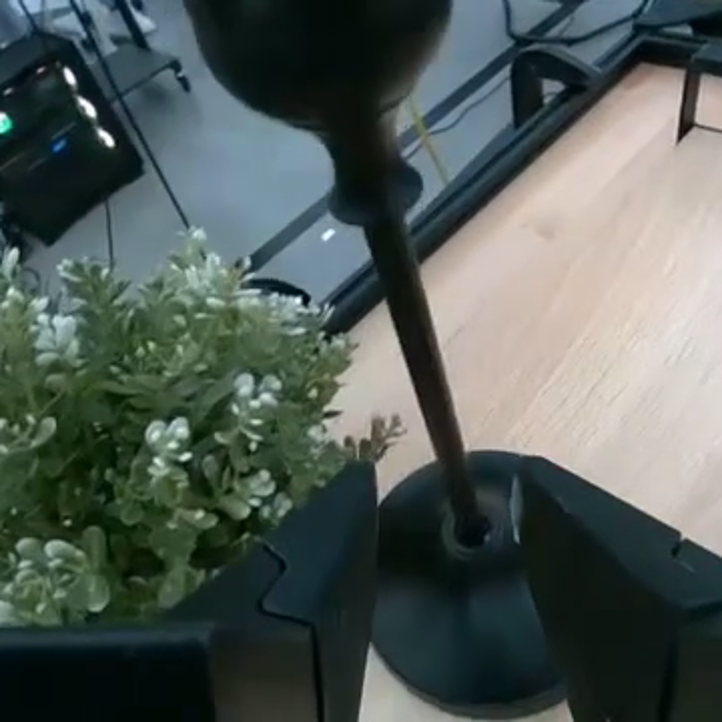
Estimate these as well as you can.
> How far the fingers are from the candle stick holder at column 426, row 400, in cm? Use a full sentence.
The distance from the fingertips to the candle stick holder at column 426, row 400 is 1.4 cm.
